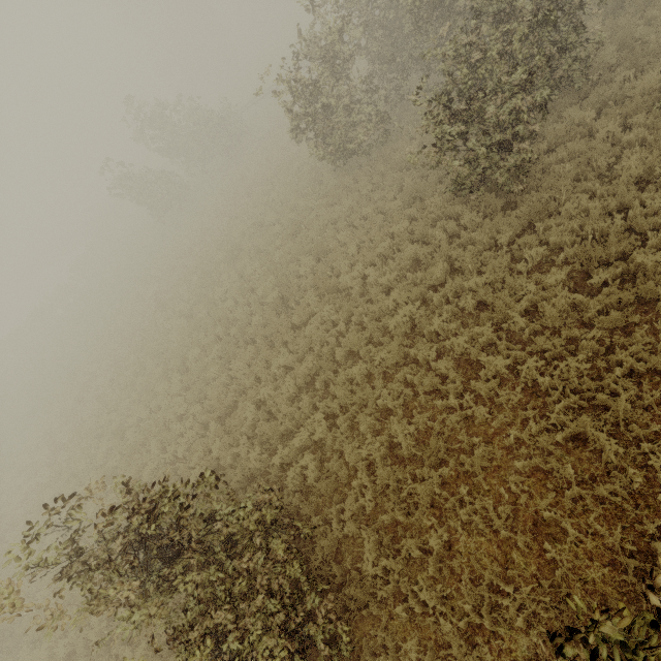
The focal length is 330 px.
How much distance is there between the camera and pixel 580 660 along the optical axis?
3244mm

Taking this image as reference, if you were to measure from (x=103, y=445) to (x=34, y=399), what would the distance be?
12.4 metres

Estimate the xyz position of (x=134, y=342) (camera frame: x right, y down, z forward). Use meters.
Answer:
(-10.63, 0.65, 17.95)

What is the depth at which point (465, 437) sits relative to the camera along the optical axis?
667cm

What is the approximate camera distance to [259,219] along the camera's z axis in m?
18.2

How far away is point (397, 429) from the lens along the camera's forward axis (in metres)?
7.31

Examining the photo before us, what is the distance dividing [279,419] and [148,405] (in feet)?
25.1

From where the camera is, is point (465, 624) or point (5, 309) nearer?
point (465, 624)

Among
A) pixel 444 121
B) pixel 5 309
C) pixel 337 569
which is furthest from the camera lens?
pixel 5 309

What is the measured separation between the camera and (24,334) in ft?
101

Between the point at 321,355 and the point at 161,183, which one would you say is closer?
the point at 321,355

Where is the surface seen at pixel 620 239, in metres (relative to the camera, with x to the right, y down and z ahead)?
(6.38, -2.01, 7.27)

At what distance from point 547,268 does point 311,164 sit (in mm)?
13901

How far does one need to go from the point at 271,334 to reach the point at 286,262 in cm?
346

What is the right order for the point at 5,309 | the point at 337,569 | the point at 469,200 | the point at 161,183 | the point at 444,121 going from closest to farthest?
1. the point at 337,569
2. the point at 444,121
3. the point at 469,200
4. the point at 161,183
5. the point at 5,309

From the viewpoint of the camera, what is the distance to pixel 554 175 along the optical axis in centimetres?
865

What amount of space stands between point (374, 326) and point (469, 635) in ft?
21.9

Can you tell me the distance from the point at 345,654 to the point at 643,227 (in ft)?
32.8

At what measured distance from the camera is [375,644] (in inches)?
233

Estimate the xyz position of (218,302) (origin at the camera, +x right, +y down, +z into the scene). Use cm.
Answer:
(-523, -133, 1543)

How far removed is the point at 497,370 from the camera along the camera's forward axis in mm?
7145

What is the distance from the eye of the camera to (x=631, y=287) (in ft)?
22.3
